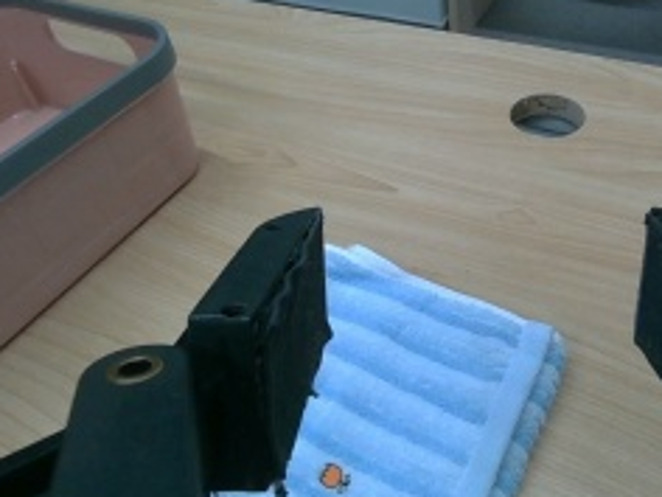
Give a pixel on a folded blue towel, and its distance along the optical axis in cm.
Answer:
[427, 416], 24.6 cm

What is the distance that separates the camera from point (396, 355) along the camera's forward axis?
10.47 inches

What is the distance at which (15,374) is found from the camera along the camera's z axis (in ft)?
1.045

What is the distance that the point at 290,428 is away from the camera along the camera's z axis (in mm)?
82

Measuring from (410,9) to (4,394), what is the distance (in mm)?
1425

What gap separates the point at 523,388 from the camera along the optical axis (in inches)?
9.39

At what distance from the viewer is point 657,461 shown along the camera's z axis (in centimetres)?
22.5

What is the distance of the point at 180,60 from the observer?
50.9 centimetres

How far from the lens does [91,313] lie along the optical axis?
0.336 m

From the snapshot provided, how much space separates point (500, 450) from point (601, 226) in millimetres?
146

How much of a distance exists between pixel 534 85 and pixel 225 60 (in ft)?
0.803

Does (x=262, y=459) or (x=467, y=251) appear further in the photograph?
(x=467, y=251)

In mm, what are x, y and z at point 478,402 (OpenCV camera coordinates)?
(59, 62, 242)

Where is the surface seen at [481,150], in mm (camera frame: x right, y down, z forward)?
(94, -61, 371)

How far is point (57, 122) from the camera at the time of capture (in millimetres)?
299

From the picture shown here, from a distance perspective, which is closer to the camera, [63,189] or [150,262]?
[63,189]

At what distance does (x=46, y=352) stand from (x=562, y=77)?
35.6 centimetres

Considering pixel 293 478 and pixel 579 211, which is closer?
pixel 293 478
